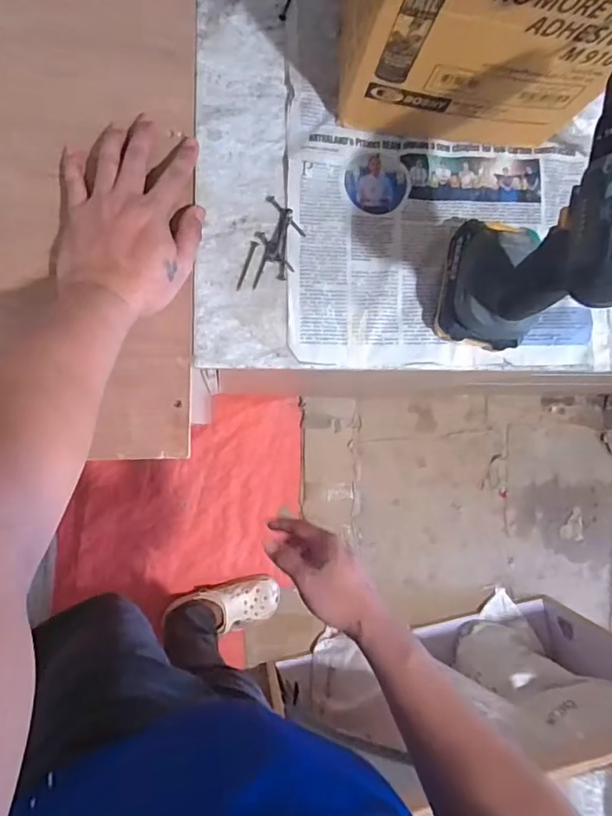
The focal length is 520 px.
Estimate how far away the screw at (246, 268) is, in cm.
48.8
